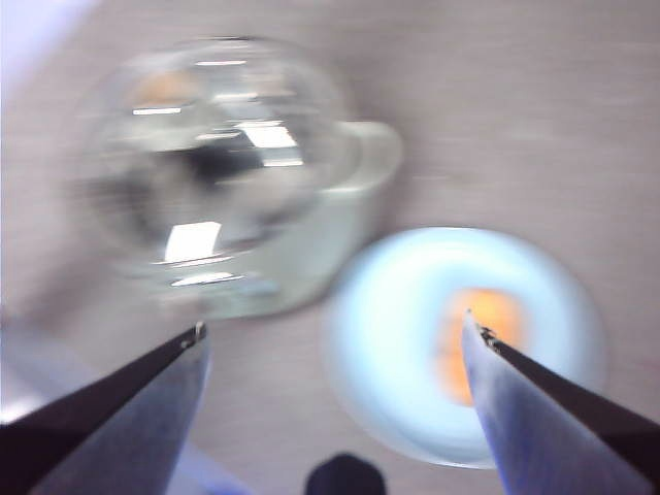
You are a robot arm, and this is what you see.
Input: Determine the distance from the point at (348, 481) to the potato seen at (501, 314).
Output: 0.178 meters
Input: Determine the distance from the point at (601, 249) to the point at (354, 293).
Output: 0.220 meters
Input: Determine the distance from the point at (8, 114) to the point at (51, 304).
Output: 0.364 meters
Input: Determine the distance from the point at (542, 423) to the point at (118, 462).
Output: 0.080 meters
Input: Range to the potato seen at (501, 314)?
Output: 0.349 meters
